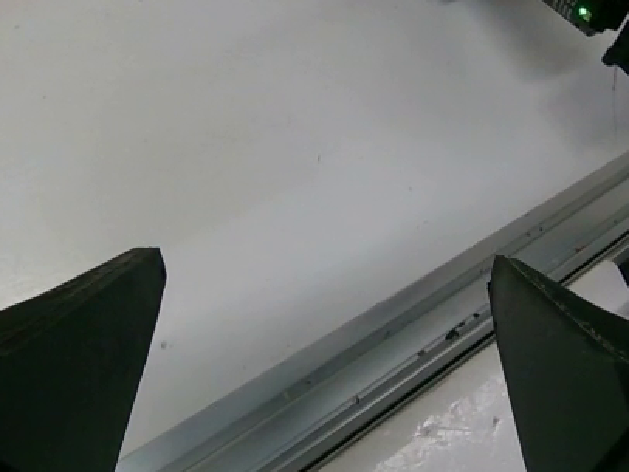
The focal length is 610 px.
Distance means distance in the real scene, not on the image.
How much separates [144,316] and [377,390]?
0.306 m

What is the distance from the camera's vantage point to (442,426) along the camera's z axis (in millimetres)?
420

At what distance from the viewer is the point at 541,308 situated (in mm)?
108

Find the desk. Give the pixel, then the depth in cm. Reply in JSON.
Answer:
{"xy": [163, 84], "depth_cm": 40.1}

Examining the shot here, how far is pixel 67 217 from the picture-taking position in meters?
0.368

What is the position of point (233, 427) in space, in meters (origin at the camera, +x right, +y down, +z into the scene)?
(-0.050, 0.118, 0.385)

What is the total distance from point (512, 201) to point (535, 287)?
384 mm

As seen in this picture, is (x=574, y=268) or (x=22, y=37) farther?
(x=574, y=268)

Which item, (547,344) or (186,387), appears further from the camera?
(186,387)

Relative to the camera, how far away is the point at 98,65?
38.9cm

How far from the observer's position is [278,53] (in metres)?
0.433

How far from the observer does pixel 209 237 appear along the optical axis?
39.4 centimetres

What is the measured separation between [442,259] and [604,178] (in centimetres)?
19.2

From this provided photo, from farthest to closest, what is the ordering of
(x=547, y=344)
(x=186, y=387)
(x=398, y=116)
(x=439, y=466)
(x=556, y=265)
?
(x=556, y=265) → (x=398, y=116) → (x=439, y=466) → (x=186, y=387) → (x=547, y=344)

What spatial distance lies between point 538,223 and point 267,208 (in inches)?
9.05

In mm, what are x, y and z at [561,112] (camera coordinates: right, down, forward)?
(215, -108, 513)

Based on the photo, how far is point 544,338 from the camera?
10.7cm

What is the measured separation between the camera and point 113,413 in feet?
0.413
